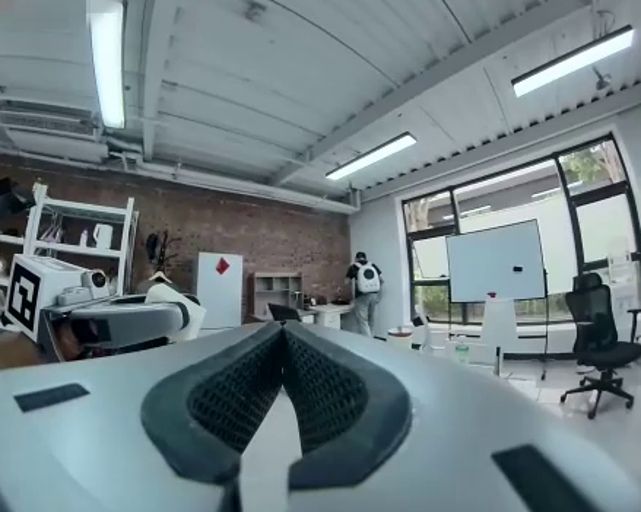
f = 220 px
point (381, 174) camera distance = 12.0 ft.
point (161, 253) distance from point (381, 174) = 11.6 ft.
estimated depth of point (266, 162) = 9.8 ft.
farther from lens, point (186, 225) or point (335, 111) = Point (186, 225).
